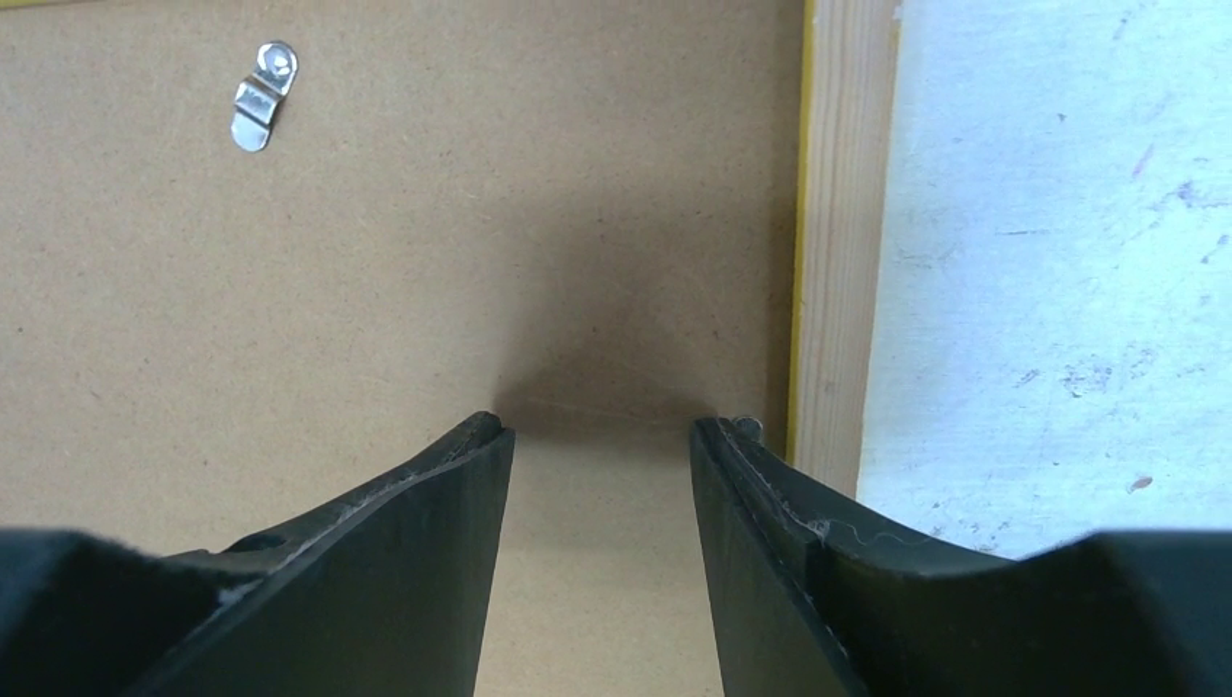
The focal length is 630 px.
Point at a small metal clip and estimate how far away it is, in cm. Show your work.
Location: (263, 90)
Endpoints: (240, 146), (283, 42)
Size in the image = √((283 − 240)² + (146 − 42)²) = 113 px
True size ≈ 2.4 cm
Distance from the camera = focal length × true size ÷ size in the image = 630 × 2.4 ÷ 113 = 13.4 cm
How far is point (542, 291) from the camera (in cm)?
14.5
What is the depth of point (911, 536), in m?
0.08
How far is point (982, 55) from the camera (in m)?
0.12
